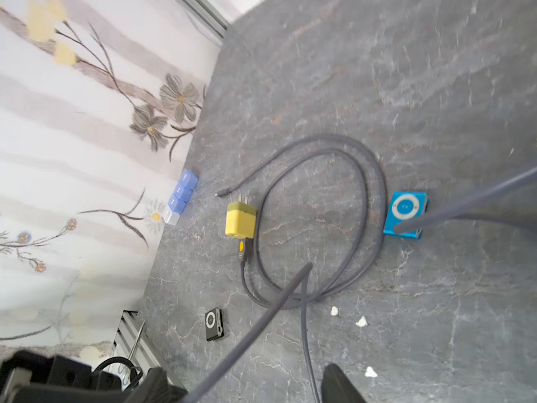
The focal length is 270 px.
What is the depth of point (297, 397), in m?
0.29
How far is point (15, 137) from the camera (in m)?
0.50
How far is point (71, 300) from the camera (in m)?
0.61
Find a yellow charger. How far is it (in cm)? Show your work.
Position in the image: (240, 212)
Edges: (239, 238), (242, 202)
Apparent span = √((242 - 239)² + (238 - 202)²) = 36 px
True span ≈ 5.0 cm
Distance from the camera = focal length · true span / apparent span = 270 · 5.0 / 36 = 37.5 cm
